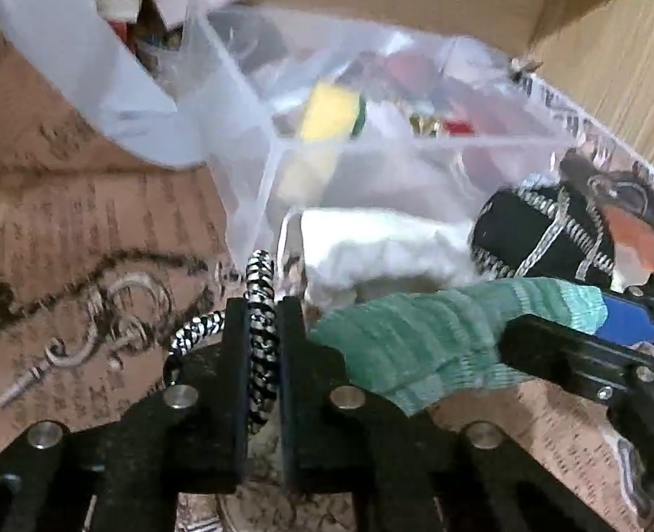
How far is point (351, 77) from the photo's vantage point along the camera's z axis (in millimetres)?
368

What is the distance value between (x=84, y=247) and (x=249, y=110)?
4.30 inches

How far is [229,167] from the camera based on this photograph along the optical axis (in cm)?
21.2

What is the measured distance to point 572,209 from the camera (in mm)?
234

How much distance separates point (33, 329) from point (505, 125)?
0.37 metres

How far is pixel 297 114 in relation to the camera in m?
0.33

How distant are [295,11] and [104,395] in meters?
0.39

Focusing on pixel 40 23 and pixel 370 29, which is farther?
pixel 370 29

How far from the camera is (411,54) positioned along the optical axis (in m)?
0.36

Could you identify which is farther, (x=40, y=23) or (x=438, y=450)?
(x=40, y=23)

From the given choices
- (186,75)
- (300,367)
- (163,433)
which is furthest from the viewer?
(186,75)

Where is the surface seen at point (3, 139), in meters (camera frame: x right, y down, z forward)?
(-0.180, -0.066, 0.190)

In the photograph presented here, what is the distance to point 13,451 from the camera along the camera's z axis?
0.188ft

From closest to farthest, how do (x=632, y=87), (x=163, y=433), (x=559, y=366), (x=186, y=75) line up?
(x=163, y=433) < (x=559, y=366) < (x=186, y=75) < (x=632, y=87)

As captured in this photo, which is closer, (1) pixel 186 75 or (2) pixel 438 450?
(2) pixel 438 450

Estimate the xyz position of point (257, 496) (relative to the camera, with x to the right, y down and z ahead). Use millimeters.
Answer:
(-22, 86, 145)

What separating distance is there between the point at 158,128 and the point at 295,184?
138 millimetres

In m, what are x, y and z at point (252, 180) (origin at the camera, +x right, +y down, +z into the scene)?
(-0.032, -0.037, 0.186)

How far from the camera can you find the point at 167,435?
73 mm

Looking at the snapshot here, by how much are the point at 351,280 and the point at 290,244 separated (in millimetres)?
44

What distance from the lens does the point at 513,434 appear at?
0.19 m

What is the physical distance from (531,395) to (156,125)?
28.1 cm

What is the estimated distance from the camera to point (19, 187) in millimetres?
204
